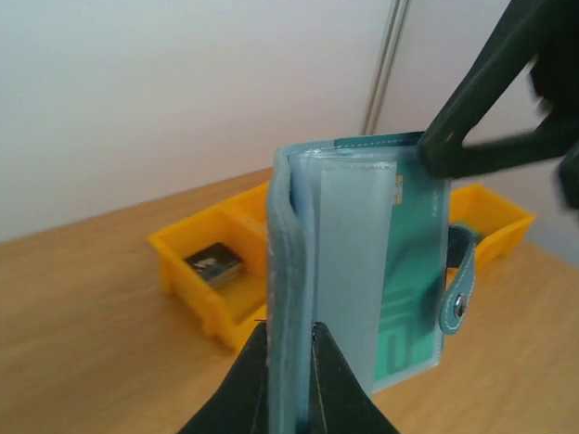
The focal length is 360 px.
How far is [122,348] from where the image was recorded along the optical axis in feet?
1.328

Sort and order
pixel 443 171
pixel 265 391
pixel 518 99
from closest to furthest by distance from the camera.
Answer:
pixel 265 391, pixel 443 171, pixel 518 99

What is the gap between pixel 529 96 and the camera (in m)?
0.645

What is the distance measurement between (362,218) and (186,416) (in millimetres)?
326

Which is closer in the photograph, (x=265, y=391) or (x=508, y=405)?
(x=265, y=391)

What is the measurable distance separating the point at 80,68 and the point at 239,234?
0.299 metres

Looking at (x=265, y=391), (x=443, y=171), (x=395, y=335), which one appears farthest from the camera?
(x=395, y=335)

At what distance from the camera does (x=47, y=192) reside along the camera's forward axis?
1.706 ft

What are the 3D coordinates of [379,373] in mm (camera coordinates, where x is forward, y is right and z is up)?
(143, 36, -62)

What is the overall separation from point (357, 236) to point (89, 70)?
0.492 metres

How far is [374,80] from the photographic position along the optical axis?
854 mm

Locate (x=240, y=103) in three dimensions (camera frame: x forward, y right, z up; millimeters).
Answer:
(652, -88, 205)

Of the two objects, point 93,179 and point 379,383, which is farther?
point 93,179

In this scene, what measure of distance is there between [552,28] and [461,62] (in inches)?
27.57

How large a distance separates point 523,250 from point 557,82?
62.0 centimetres

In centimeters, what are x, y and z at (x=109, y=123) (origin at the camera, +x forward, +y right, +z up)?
(52.4, -26.3, 13.6)

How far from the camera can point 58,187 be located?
1.727 ft

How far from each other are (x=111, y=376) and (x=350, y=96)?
71.6 cm

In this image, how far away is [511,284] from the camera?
57.1 centimetres

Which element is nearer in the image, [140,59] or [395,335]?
[395,335]

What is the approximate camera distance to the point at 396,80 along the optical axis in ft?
2.730

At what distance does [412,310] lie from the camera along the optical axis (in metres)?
0.146

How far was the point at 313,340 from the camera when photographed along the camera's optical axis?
7.9 cm
